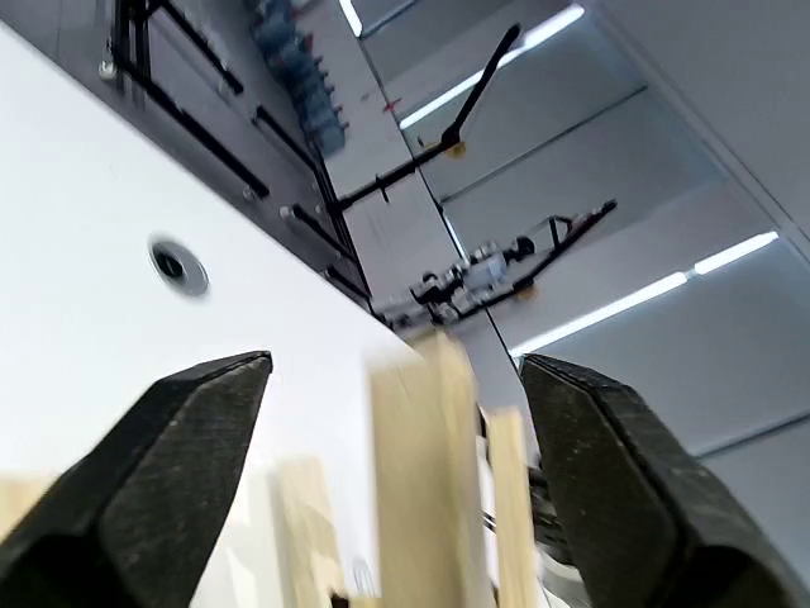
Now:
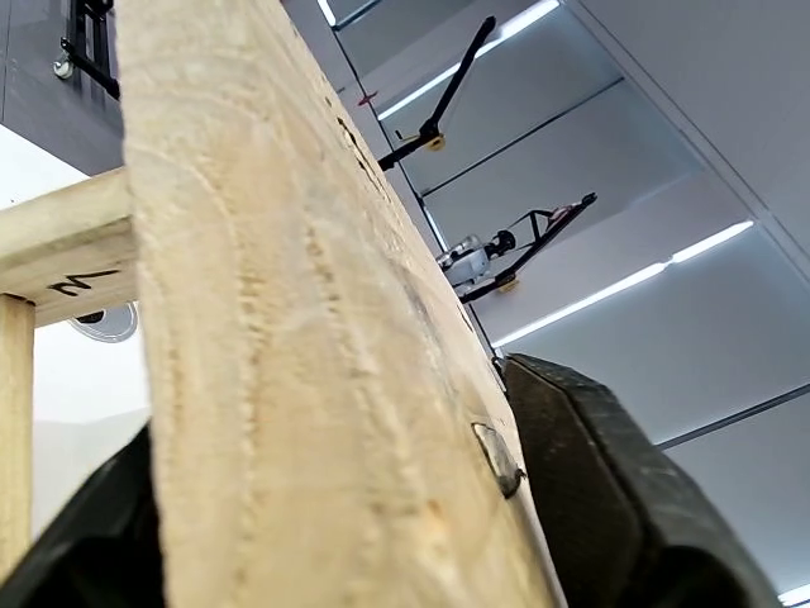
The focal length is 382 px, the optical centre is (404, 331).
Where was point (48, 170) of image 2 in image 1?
[137, 153]
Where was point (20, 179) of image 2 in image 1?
[116, 159]
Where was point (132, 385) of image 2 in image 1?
[206, 341]
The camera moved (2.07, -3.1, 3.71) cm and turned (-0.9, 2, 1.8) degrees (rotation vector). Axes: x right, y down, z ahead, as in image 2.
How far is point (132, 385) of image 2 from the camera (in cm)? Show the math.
In image 1: (206, 341)
Lens distortion: small
With the camera's turn undone = (206, 341) rotated by (0.9, -2, -1.8) degrees = (189, 342)
Parallax in x = 189 - 132 = 57 px
Pixels from centre = 189 - 404 = -215 px
Depth = (focal length * move right - pixels from centre * move ahead) / parallax = (382 * 2.07 - (-215) * 3.71) / 57 = (790.74 - (-797.65)) / 57 = 1588.39 / 57 = 27.9 cm
